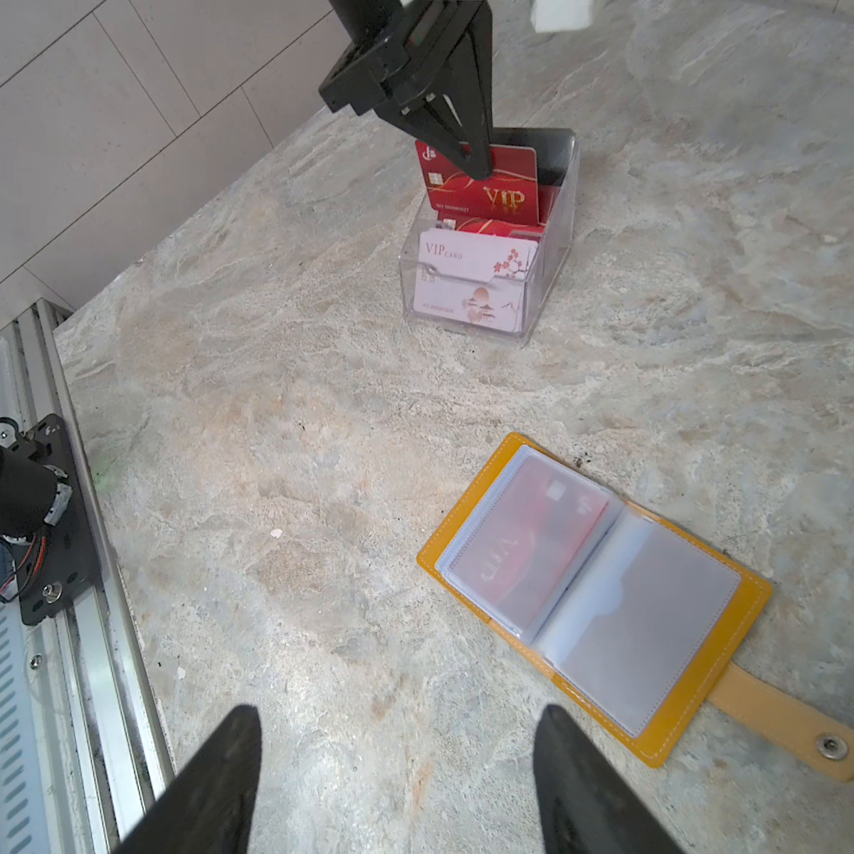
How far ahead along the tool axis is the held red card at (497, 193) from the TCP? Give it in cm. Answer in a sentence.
In the pointing direction, the distance still to close between the jaws and the held red card at (497, 193) is 31.9 cm.
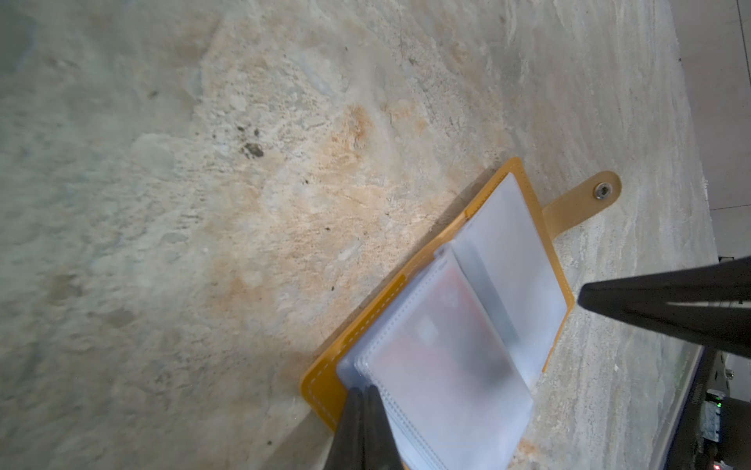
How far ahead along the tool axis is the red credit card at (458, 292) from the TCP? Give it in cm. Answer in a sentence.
In the pointing direction, the distance still to close between the jaws and the red credit card at (458, 292) is 3.4 cm.
